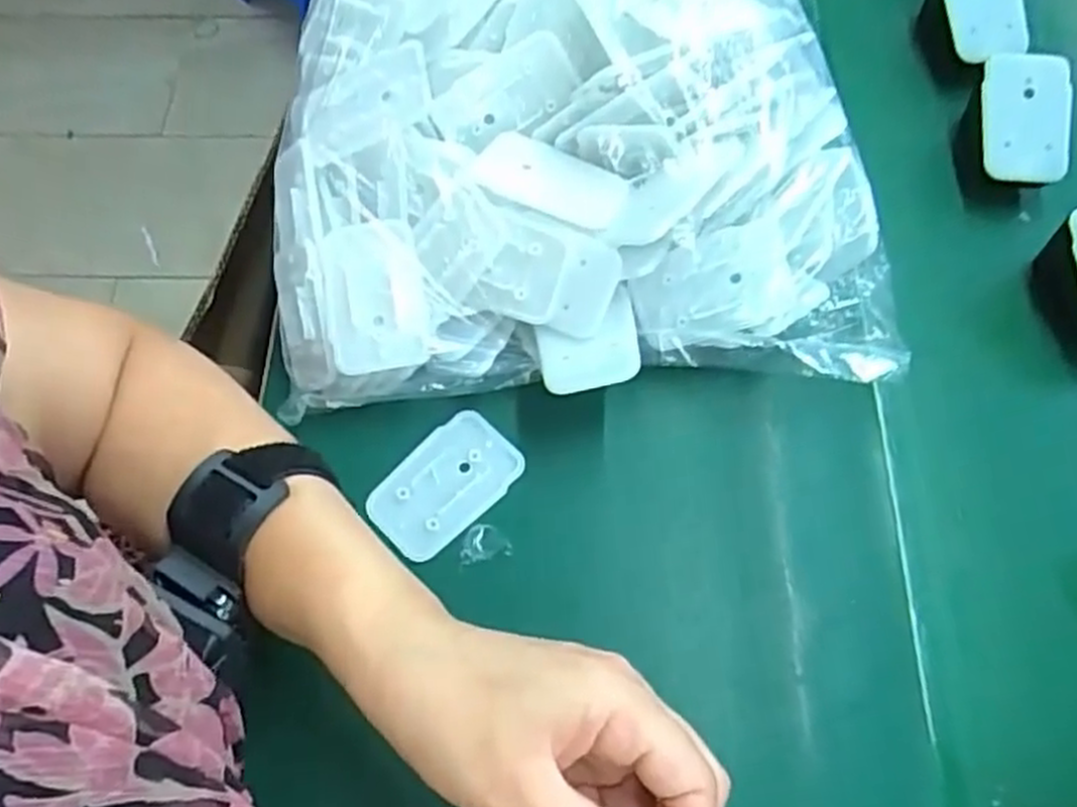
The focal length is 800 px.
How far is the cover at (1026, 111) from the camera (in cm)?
40.5
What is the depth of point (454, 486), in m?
0.37
